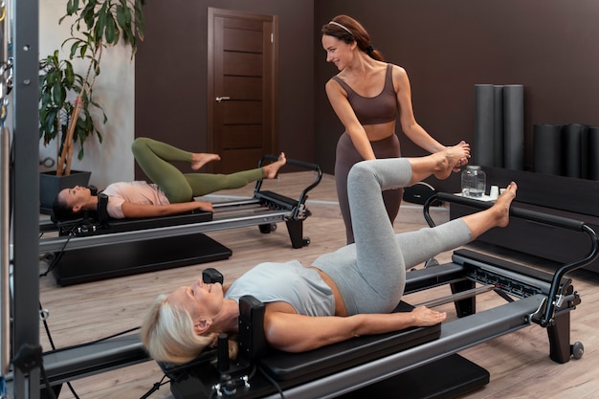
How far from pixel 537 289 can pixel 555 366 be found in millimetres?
287

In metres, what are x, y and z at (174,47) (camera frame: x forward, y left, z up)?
(5.68, 1.24, 1.51)

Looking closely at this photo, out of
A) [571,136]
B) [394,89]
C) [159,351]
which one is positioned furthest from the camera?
[571,136]

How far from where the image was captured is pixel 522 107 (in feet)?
13.1

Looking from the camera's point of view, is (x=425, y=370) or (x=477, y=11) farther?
(x=477, y=11)

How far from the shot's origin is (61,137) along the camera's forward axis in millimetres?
5121

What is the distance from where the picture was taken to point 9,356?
107 centimetres

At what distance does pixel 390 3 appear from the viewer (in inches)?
212

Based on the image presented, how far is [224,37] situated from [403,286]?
4.74 m

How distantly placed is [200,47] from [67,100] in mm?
1434

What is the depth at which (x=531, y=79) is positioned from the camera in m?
4.12

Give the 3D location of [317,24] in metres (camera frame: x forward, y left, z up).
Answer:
(6.48, -0.20, 1.98)

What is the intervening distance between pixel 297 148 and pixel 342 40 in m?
4.41

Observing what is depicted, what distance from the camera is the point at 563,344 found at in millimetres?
2123

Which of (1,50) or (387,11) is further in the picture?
(387,11)

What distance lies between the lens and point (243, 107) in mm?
6160

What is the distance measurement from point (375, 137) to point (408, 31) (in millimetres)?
3170

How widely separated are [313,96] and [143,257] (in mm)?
3858

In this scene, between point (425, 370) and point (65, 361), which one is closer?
point (65, 361)

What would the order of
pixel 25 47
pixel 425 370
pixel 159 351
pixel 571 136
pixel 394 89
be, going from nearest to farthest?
pixel 25 47
pixel 159 351
pixel 425 370
pixel 394 89
pixel 571 136

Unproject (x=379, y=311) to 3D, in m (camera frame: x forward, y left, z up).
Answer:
(1.78, -0.25, -0.35)

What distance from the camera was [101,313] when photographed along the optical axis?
2.59 metres

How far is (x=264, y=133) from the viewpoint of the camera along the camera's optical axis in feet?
20.9
